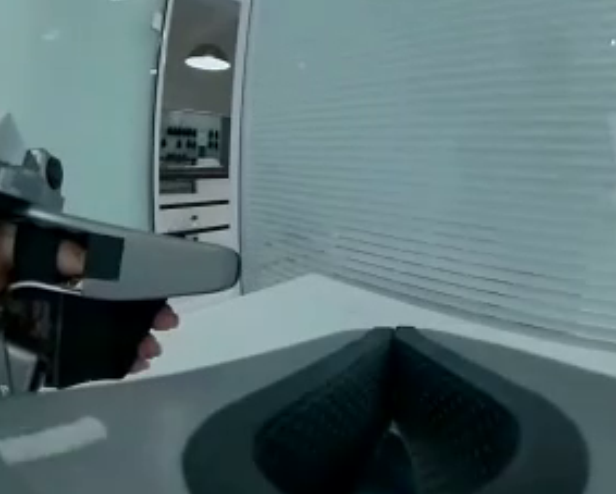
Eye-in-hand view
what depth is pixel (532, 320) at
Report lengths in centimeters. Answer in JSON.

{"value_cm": 48.5}

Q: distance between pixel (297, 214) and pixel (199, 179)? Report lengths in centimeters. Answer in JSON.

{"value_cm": 195.5}

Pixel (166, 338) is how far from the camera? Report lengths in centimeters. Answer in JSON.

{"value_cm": 53.1}

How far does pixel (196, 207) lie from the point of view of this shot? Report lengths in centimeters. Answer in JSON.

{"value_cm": 260.9}

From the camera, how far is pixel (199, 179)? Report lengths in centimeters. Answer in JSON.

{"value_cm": 258.8}

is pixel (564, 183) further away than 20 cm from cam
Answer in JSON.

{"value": true}

